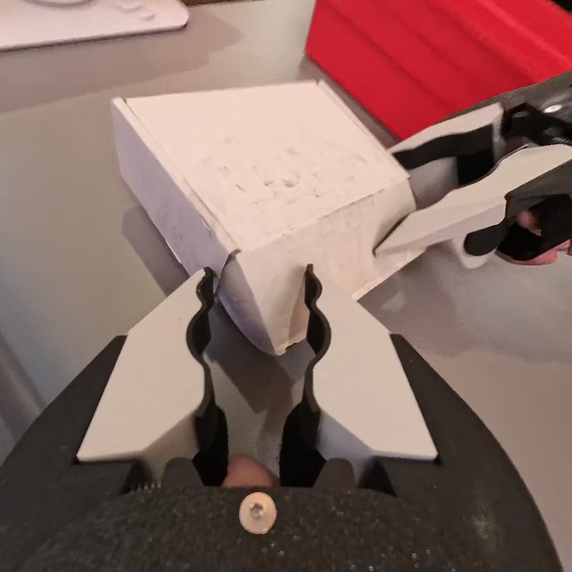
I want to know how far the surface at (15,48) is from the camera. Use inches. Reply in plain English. Its depth is about 9.4 inches.
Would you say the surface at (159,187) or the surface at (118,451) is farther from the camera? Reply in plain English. The surface at (159,187) is further.
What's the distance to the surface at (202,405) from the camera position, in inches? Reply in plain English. 2.7 inches.
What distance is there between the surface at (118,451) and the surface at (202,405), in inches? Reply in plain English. About 0.7 inches apart.
